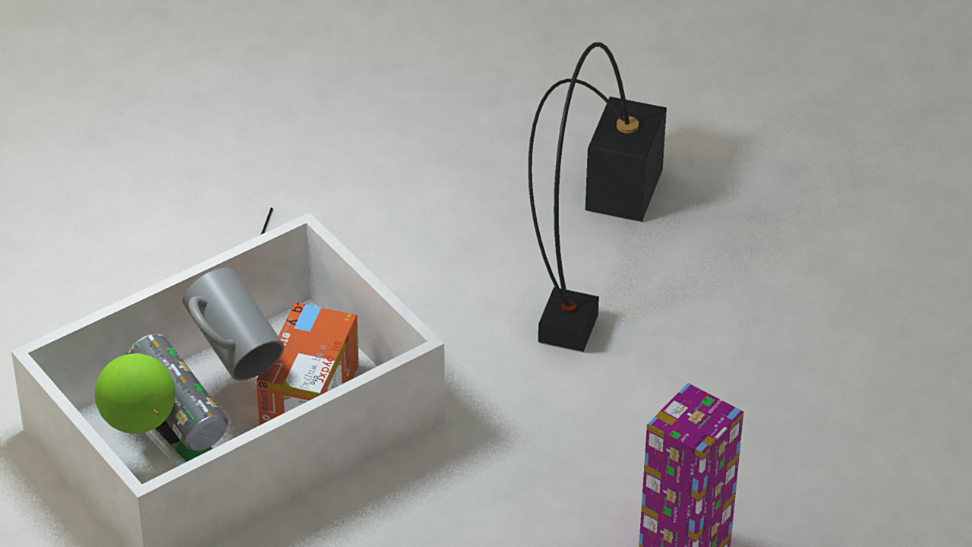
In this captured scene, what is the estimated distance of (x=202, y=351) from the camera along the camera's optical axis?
10.221 ft

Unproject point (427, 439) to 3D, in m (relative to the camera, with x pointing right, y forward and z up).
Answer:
(-0.064, 3.021, -0.181)

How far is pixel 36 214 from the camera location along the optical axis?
3.288 meters

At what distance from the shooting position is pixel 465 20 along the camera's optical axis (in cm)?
356.9

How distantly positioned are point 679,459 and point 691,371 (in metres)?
0.353

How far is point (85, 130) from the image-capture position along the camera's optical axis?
11.164ft

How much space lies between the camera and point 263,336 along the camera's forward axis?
9.612 feet

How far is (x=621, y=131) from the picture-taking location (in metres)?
3.249

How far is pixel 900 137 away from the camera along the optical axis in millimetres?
3402

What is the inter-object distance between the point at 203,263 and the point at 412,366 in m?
0.277

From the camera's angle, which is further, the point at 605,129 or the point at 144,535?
the point at 605,129

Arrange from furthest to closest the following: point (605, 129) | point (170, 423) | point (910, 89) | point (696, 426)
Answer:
1. point (910, 89)
2. point (605, 129)
3. point (170, 423)
4. point (696, 426)

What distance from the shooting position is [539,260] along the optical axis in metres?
3.235

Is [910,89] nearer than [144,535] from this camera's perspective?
No

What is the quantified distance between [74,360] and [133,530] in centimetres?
23.9

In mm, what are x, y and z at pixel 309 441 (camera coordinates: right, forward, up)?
(-186, 2914, -177)

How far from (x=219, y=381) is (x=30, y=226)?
13.94 inches
